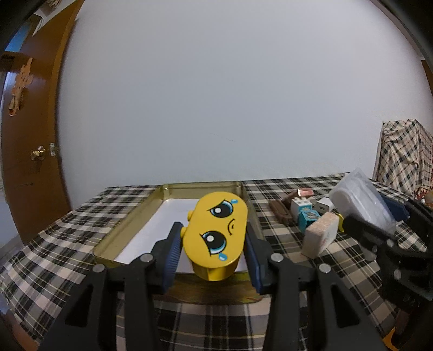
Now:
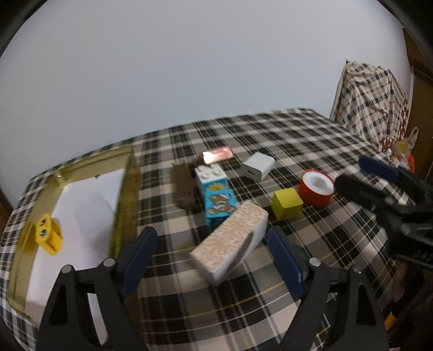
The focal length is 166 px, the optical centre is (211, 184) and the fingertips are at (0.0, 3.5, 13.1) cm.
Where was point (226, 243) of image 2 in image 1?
[322, 225]
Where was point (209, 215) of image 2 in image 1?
[307, 219]
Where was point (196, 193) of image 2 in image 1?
[291, 215]
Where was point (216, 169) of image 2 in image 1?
[304, 200]
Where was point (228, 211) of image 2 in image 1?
[317, 218]
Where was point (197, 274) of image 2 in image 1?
[300, 254]
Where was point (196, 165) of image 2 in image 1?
[293, 197]
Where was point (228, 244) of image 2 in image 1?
[323, 226]
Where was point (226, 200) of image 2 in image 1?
[314, 214]
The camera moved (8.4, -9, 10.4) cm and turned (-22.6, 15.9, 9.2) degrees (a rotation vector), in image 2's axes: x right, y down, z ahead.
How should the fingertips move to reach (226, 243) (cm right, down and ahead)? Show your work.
In image 1: (322, 225)
Lens distortion: noticeable, but triangulation still works here
Without the rotation = (322, 225) rotated by (22.6, -15.9, -9.2) degrees = (264, 145)
Parallax in y = 145 - 243 = -98 px
Pixels from centre = 145 - 184 = -39 px
Depth = (focal length * move down - pixels from centre * move ahead) / parallax = (166 * (-9) - (-39) * 10.4) / (-98) = (-1494 - (-405.6)) / (-98) = -1088.4 / (-98) = 11.1 cm
Right of the camera ~ 1.0 cm
Down from the camera ~ 4.1 cm
From the fingertips = (right, down, depth) - fingertips = (1.0, 4.1, 11.1) - (0.0, 3.5, 13.1) = (1.0, 0.6, -2.0) cm
Between the fingers? yes
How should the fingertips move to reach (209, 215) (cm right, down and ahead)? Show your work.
In image 1: (307, 219)
Lens distortion: too large to triangulate
Depth by eye ~ 15.6 cm
Right of the camera = (x - centre x) * depth / focal length = (209 - 211) * 15.6 / 166 = -0.2 cm
Down from the camera = (y - centre y) * depth / focal length = (215 - 184) * 15.6 / 166 = 2.9 cm
From the fingertips = (right, down, depth) - fingertips = (-0.2, 2.9, 15.6) - (0.0, 3.5, 13.1) = (-0.2, -0.6, 2.5) cm
Between the fingers? no
